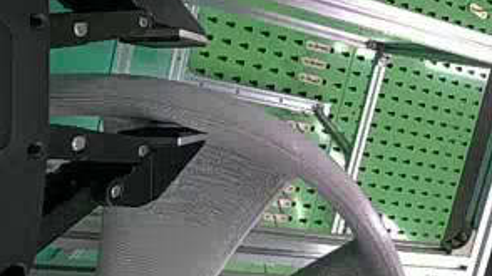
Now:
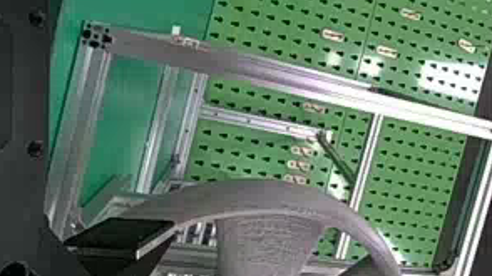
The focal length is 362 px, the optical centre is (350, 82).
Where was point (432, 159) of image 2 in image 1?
[440, 136]
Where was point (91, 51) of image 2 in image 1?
out of view
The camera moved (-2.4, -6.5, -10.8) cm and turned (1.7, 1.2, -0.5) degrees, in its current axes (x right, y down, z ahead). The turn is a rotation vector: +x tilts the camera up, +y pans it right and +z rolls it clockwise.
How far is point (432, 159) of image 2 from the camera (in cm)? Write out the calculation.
Match in image 1: (440, 136)
Lens distortion: small
Without the rotation = (440, 136) rotated by (-1.7, -1.2, 0.5) degrees = (432, 147)
Parallax in y = 147 - 159 = -12 px
Pixels from centre = 147 - 82 = 65 px
Depth = (focal length · move down - pixels from centre · move ahead) / parallax = (362 · (-6.5) - 65 · (-10.8)) / (-12) = (-2353 - (-702)) / (-12) = -1651 / (-12) = 137.6 cm
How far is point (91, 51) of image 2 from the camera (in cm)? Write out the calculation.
Match in image 1: out of view, so can't triangulate
Estimated depth ≈ 30.2 cm
